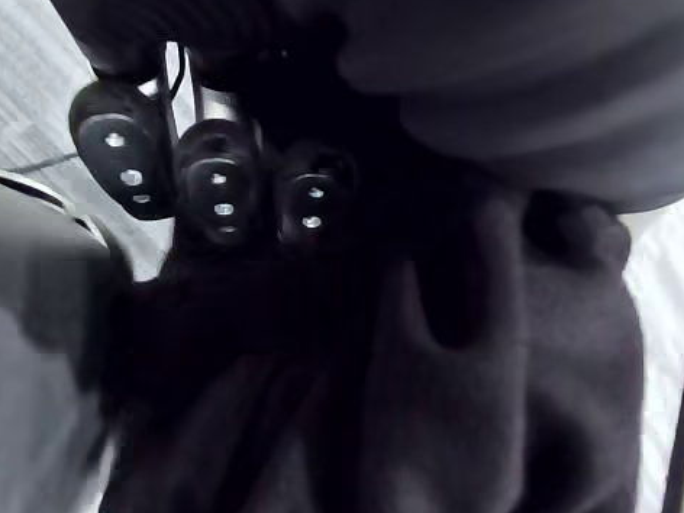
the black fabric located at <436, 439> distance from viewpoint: 54 mm
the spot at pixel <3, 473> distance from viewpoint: 72 mm
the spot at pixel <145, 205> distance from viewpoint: 107 mm
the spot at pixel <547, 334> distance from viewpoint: 56 mm
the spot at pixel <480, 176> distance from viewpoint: 61 mm
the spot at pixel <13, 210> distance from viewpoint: 111 mm
